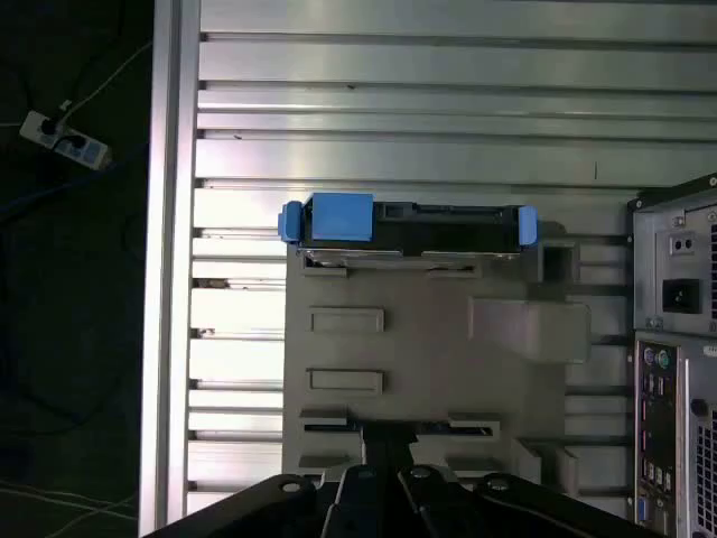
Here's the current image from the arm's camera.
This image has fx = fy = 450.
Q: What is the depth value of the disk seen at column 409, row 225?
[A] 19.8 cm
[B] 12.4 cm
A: [A]
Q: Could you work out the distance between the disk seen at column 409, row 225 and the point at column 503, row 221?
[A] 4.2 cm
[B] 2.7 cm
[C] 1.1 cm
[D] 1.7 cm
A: [A]
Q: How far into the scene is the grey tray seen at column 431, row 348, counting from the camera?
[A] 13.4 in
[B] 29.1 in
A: [A]
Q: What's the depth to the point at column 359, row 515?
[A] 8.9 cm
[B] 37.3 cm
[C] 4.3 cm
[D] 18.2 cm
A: [A]
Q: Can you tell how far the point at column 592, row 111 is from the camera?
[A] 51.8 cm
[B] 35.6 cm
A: [B]
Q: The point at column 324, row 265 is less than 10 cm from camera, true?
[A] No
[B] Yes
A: [A]
